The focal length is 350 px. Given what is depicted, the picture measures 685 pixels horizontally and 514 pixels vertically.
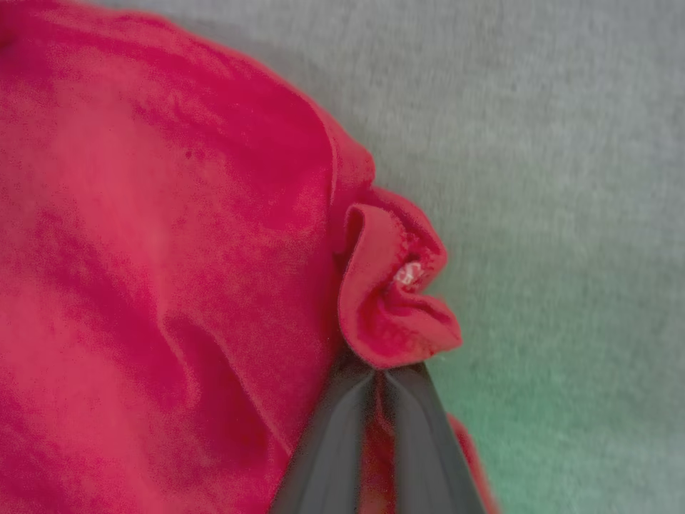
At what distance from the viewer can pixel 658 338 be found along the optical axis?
10.6 cm

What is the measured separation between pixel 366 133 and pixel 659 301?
4.44 inches

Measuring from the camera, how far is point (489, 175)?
109mm

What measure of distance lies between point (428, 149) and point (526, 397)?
8.6cm

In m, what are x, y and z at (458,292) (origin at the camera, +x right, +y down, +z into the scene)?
(0.037, 0.011, 0.109)

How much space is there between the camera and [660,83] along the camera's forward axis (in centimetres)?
10.7

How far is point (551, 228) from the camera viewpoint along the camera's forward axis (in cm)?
10.8

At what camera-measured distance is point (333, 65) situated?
0.376 feet

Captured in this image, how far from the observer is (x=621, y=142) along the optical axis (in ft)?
0.353

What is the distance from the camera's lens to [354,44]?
0.115 m

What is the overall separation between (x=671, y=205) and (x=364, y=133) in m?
0.107

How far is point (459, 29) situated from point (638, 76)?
0.065 meters

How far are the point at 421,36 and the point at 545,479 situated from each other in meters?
0.152

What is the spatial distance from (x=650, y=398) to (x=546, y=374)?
0.126 ft

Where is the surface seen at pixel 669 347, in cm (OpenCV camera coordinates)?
(11.0, 3.1, 10.6)

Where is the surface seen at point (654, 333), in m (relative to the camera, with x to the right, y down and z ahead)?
(0.104, 0.026, 0.106)

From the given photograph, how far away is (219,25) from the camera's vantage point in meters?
0.119

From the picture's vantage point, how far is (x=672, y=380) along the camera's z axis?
105mm
